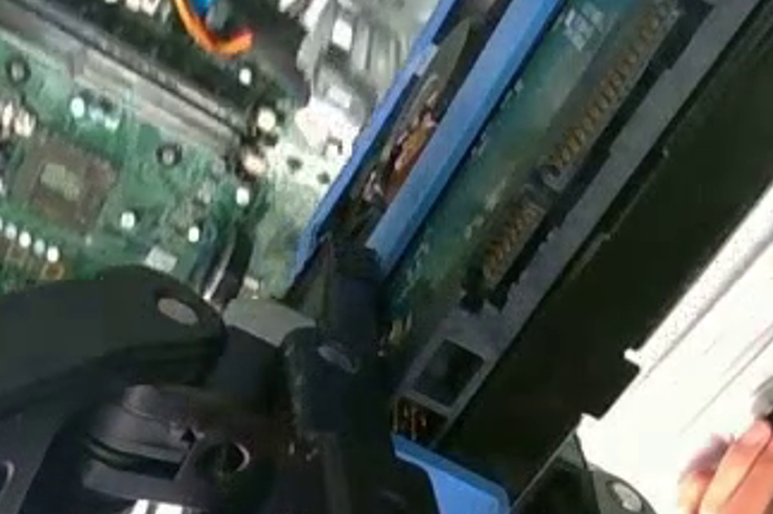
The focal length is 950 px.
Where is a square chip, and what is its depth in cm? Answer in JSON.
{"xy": [65, 180], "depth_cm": 44.8}
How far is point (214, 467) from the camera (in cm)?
10.9
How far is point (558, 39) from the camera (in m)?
0.120
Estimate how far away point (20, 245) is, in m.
0.464
